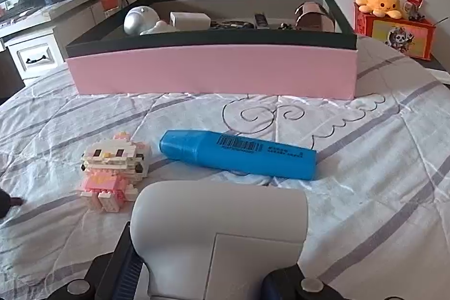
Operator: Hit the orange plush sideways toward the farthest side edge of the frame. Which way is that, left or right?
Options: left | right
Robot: left
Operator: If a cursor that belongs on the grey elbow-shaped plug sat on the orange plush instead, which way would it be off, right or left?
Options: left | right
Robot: right
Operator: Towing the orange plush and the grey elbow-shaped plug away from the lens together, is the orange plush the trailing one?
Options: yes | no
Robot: no
